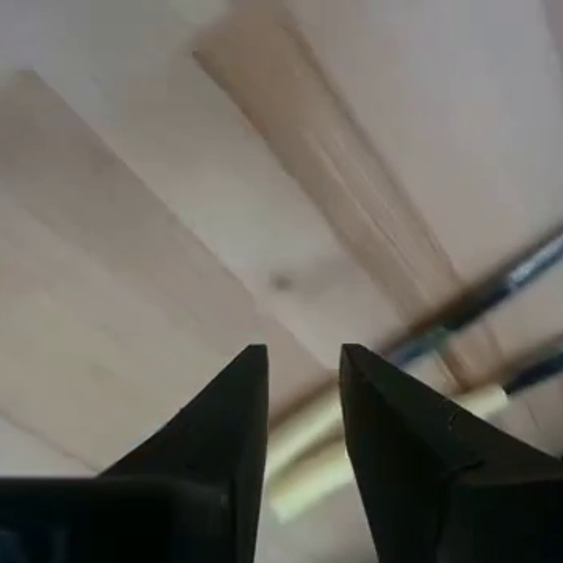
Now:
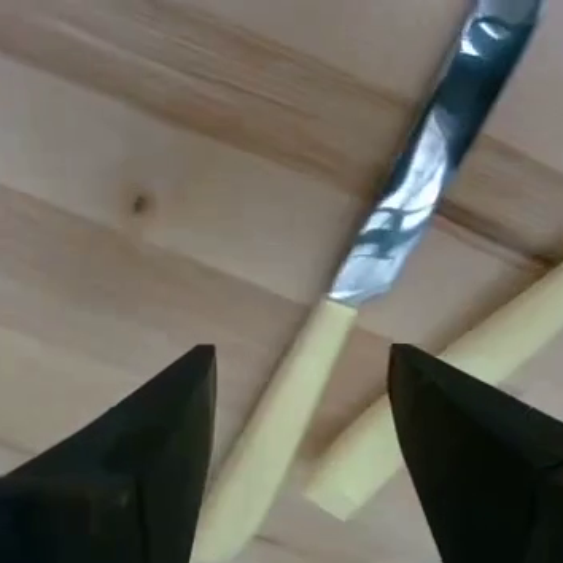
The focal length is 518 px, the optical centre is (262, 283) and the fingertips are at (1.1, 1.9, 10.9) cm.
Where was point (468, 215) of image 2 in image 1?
[450, 356]
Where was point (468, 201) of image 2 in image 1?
[457, 349]
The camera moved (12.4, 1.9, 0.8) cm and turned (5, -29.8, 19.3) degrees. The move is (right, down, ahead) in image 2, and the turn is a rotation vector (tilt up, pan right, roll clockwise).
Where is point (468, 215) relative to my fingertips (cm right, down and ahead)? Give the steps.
Match in image 1: (450, 356)
Lens distortion: small
Without the rotation = (450, 356) rotated by (-5, 29.8, -19.3) degrees = (909, 289)
Parallax in x = 909 - 468 = 441 px
Pixels from centre = 909 - 262 = 647 px
Depth = (focal length · move right - pixels from centre · move ahead) / parallax = (518 · 12.4 - 647 · 0.8) / 441 = (6423.2 - 517.6) / 441 = 5905.6 / 441 = 13.4 cm
Right of the camera = (x - centre x) · depth / focal length = (468 - 262) · 13.4 / 518 = 5.3 cm
Down from the camera = (y - centre y) · depth / focal length = (215 - 283) · 13.4 / 518 = -1.8 cm
From the fingertips = (right, down, depth) - fingertips = (5.3, -1.8, 13.4) - (1.1, 1.9, 10.9) = (4.2, -3.7, 2.5) cm
Would closing now pinch that exact spot? no
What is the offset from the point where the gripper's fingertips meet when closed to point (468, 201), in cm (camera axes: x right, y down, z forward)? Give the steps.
Match in image 1: (457, 349)
Lens distortion: small
Without the rotation = (457, 349) rotated by (-5, 29.8, -19.3) degrees = (919, 275)
Parallax in x = 919 - 468 = 451 px
Pixels from centre = 919 - 262 = 657 px
Depth = (focal length · move right - pixels from centre · move ahead) / parallax = (518 · 12.4 - 657 · 0.8) / 451 = (6423.2 - 525.6) / 451 = 5897.6 / 451 = 13.1 cm
Right of the camera = (x - centre x) · depth / focal length = (468 - 262) · 13.1 / 518 = 5.2 cm
Down from the camera = (y - centre y) · depth / focal length = (201 - 283) · 13.1 / 518 = -2.1 cm
From the fingertips = (right, down, depth) - fingertips = (5.2, -2.1, 13.1) - (1.1, 1.9, 10.9) = (4.1, -4.0, 2.2) cm
Would closing now pinch that exact spot? no
